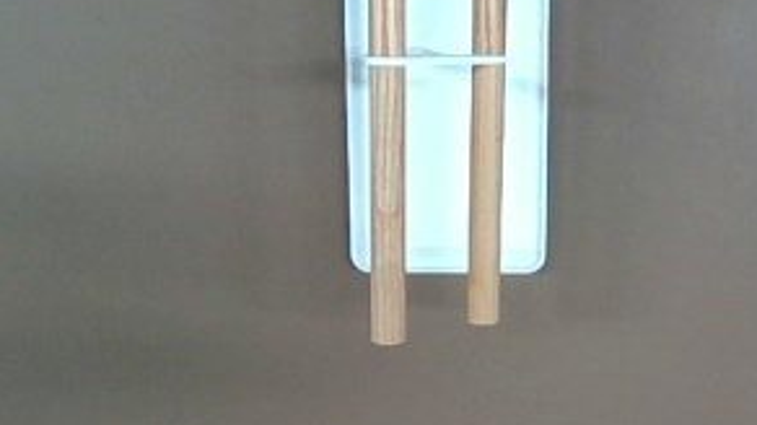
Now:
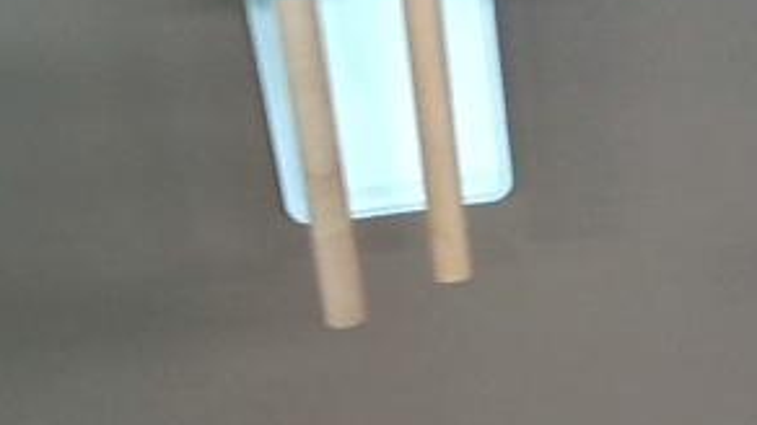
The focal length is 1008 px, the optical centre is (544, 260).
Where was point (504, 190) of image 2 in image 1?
[538, 265]
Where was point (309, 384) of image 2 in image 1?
[346, 418]
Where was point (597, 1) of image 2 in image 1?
[638, 114]
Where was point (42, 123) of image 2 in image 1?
[161, 158]
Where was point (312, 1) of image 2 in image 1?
[401, 72]
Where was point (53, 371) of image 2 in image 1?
[128, 374]
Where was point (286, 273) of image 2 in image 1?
[341, 314]
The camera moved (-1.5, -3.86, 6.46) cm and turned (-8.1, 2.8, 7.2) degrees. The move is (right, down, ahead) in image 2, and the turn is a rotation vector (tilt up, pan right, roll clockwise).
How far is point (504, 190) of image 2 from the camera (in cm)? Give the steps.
Match in image 1: (538, 265)
Lens distortion: small
Corrected for the turn = (538, 265) rotated by (8.1, -2.8, -7.2) degrees = (480, 126)
Parallax in y = 126 - 190 = -64 px
Pixels from centre = 126 - 260 = -134 px
Depth = (focal length * move down - pixels from centre * move ahead) / parallax = (1008 * (-3.86) - (-134) * 6.46) / (-64) = (-3890.88 - (-865.64)) / (-64) = -3025.24 / (-64) = 47.3 cm
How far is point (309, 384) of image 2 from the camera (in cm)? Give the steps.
Match in image 1: (346, 418)
Lens distortion: small
Corrected for the turn = (346, 418) rotated by (8.1, -2.8, -7.2) degrees = (310, 302)
Parallax in y = 302 - 384 = -82 px
Pixels from centre = 302 - 260 = 42 px
Depth = (focal length * move down - pixels from centre * move ahead) / parallax = (1008 * (-3.86) - 42 * 6.46) / (-82) = (-3890.88 - 271.32) / (-82) = -4162.2 / (-82) = 50.8 cm
